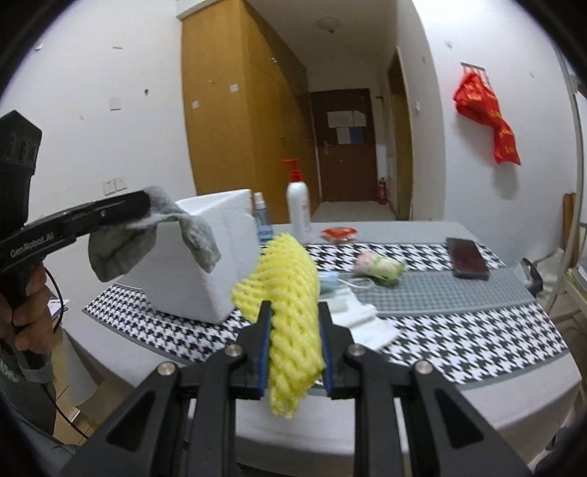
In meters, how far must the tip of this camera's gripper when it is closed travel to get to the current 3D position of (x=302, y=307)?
0.032

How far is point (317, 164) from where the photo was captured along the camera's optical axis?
3.797m

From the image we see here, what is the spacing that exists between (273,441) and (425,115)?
1876mm

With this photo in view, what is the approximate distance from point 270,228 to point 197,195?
143.1cm

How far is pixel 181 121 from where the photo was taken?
1431 mm

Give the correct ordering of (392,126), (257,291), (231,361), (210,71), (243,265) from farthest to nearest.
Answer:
(392,126) → (210,71) → (243,265) → (257,291) → (231,361)

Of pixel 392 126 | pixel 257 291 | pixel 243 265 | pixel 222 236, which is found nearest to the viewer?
pixel 257 291

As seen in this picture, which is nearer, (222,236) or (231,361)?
(231,361)

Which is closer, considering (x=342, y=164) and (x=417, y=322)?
(x=417, y=322)

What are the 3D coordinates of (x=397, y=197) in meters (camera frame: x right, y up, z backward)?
(1.385, 0.706, -2.738)

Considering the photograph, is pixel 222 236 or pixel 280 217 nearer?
pixel 222 236

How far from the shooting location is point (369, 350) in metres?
0.077

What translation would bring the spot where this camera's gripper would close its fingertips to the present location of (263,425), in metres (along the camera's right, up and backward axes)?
(-0.029, -0.128, -0.034)

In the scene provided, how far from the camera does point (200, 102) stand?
4.503 ft

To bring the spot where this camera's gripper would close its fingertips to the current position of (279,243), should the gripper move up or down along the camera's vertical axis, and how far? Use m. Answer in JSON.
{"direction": "up", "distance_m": 0.041}

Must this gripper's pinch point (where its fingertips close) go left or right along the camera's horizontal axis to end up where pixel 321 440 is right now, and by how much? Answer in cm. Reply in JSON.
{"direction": "right", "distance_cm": 2.3}

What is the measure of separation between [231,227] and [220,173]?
1472mm

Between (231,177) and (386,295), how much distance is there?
5.075ft

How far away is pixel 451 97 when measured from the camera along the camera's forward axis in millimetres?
862

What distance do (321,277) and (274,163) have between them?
1.742m

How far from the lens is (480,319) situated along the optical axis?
225 millimetres

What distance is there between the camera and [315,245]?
52.5cm

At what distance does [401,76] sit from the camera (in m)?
1.739

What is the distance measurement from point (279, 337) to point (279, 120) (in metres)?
2.247

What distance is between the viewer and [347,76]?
9.632ft

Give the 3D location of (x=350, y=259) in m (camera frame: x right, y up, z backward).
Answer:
(0.114, -0.020, -0.442)

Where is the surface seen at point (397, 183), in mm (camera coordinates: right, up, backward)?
(1345, 861, -2602)
